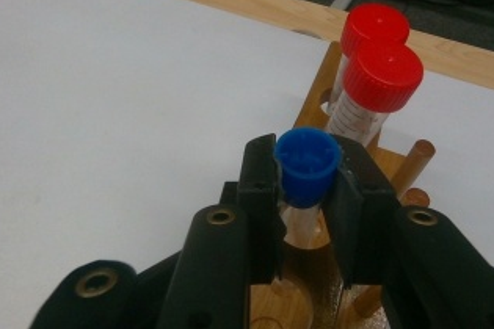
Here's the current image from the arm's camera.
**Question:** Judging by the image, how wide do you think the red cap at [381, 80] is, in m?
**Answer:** roughly 0.019 m

